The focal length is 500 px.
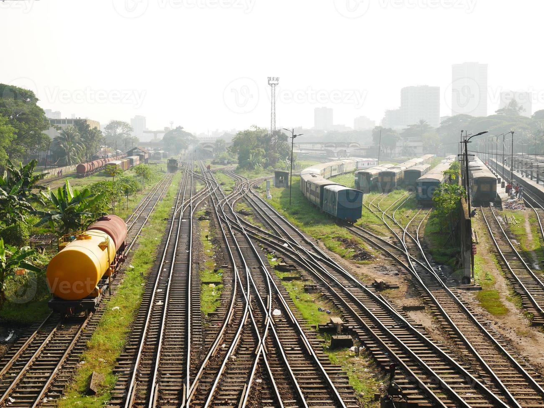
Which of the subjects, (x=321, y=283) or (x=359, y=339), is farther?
(x=321, y=283)

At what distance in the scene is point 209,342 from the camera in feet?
50.8

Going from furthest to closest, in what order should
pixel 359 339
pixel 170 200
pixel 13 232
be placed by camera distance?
pixel 170 200 → pixel 13 232 → pixel 359 339

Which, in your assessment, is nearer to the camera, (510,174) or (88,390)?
(88,390)

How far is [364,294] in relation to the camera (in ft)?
67.9

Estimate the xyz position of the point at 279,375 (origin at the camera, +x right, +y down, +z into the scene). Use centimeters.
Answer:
(21, 458, 1334)

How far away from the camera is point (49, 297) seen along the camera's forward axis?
19690mm

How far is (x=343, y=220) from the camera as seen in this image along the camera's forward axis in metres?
37.5

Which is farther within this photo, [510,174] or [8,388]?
[510,174]

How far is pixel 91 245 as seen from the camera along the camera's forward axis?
1795cm

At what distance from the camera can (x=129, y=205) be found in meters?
45.9

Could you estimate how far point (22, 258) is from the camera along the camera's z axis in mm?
18017

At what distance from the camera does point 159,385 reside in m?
12.6

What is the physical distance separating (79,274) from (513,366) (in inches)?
539

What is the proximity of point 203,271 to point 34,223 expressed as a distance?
15.3 m

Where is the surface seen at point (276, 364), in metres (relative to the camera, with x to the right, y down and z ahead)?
(0.14, 4.51, 13.97)

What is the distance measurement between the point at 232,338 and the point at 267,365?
8.04 feet

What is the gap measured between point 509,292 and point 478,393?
34.2 ft

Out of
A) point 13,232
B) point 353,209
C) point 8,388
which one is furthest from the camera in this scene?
point 353,209

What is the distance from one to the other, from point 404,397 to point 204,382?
501 centimetres

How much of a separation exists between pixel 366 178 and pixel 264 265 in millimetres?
33927

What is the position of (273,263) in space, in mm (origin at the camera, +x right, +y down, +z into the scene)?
(87, 3114, 26172)

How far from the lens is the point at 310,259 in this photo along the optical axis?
2659 cm
